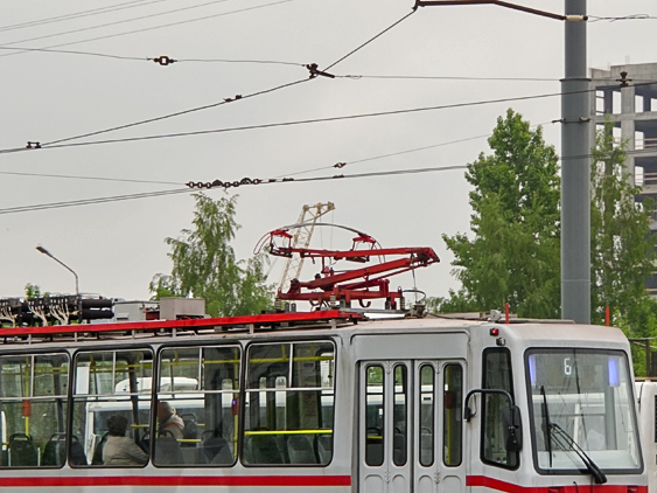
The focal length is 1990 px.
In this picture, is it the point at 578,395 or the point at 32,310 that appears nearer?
the point at 578,395

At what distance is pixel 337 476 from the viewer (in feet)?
60.4

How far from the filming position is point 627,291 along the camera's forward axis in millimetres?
60457

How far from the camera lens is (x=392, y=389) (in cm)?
1835

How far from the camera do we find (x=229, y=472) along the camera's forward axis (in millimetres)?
19153

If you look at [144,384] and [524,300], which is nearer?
[144,384]

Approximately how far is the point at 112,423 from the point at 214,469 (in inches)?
56.3

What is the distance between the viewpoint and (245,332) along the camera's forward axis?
19266 millimetres

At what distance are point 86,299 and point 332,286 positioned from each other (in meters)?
2.95

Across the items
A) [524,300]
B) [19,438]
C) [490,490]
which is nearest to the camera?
[490,490]

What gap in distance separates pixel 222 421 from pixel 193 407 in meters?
0.41

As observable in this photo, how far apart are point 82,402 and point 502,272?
37.5 m

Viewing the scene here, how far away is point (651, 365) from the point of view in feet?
115

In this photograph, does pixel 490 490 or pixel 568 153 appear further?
pixel 568 153

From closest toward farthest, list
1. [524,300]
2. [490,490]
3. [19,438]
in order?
[490,490]
[19,438]
[524,300]

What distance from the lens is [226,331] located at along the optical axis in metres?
19.4

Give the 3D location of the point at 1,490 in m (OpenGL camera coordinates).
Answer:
(-3.44, -2.57, -20.85)

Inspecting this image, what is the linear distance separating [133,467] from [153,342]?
4.15 feet

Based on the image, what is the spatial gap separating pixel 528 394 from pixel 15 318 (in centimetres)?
669

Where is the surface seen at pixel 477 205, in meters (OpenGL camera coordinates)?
(4.35, 1.21, -58.67)

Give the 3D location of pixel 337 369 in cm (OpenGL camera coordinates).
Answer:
(8, -115, -1862)

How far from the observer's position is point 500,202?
58246 millimetres

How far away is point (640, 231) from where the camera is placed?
5979 cm
